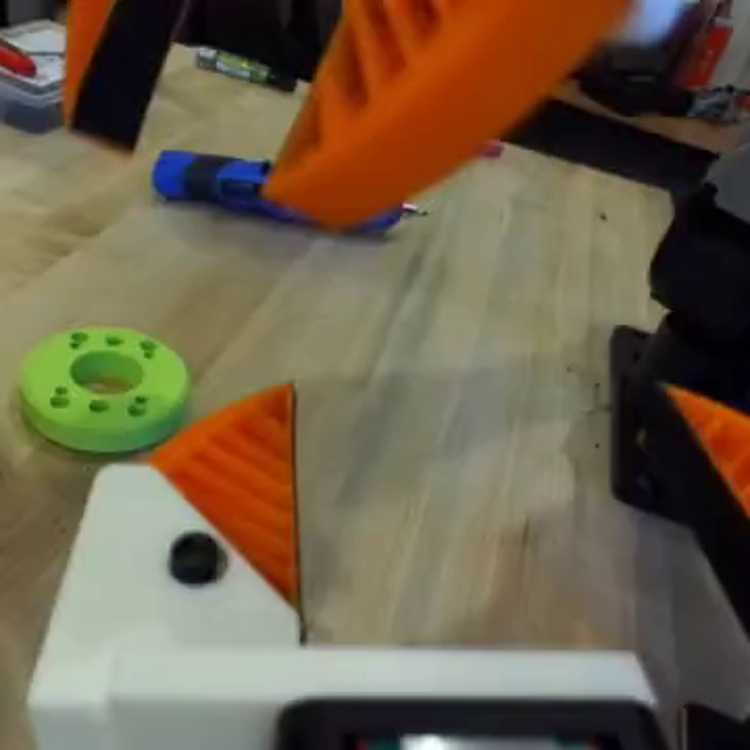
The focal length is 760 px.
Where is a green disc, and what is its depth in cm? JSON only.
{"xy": [103, 373], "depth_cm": 42.3}
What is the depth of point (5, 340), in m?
0.440
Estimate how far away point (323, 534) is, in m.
0.369
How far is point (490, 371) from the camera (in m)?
0.511
